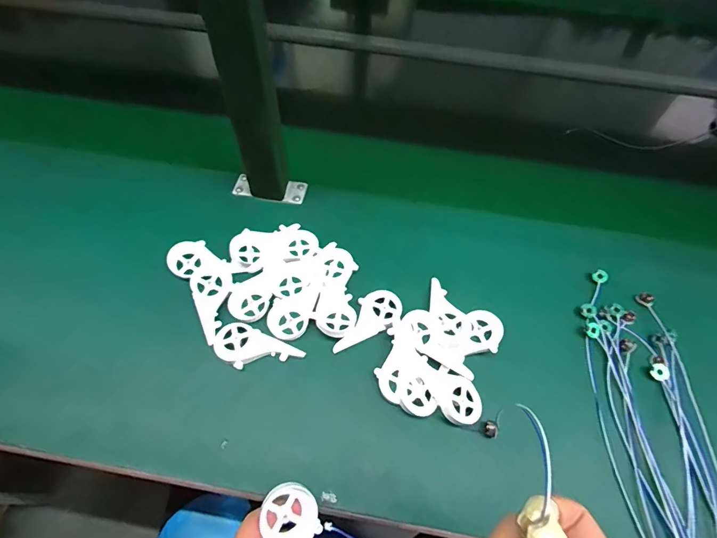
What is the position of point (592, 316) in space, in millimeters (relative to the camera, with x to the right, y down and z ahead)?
(276, 56, 439)

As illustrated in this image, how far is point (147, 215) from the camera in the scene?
988 mm

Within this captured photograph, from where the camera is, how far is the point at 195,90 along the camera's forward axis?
1.537 metres

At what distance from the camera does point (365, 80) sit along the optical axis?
132.2cm

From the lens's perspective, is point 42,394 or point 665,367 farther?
point 42,394

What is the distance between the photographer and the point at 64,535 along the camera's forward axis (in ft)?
2.827

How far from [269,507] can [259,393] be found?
0.114 m

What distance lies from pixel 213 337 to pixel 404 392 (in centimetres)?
21.1

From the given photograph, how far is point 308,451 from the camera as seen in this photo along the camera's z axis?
1.210 ft

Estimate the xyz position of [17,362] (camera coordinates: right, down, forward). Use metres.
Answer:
(-0.777, 0.213, 0.849)

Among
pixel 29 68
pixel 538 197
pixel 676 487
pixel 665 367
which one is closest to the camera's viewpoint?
pixel 676 487

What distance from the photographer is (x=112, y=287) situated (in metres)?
0.987

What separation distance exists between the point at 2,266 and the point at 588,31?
1.668m

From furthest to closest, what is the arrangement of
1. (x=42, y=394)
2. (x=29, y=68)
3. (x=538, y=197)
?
(x=29, y=68)
(x=42, y=394)
(x=538, y=197)

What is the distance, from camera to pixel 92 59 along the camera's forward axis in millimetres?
1314

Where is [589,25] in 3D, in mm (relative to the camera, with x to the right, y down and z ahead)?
(692, -729, 1112)

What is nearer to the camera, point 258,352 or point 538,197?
point 258,352

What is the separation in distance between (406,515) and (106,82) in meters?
1.724

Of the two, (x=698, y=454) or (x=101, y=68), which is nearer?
(x=698, y=454)

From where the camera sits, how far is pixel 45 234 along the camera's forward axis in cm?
86.4

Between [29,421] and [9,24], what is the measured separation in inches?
47.16

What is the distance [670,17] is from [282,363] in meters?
1.412

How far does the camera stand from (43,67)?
50.96 inches
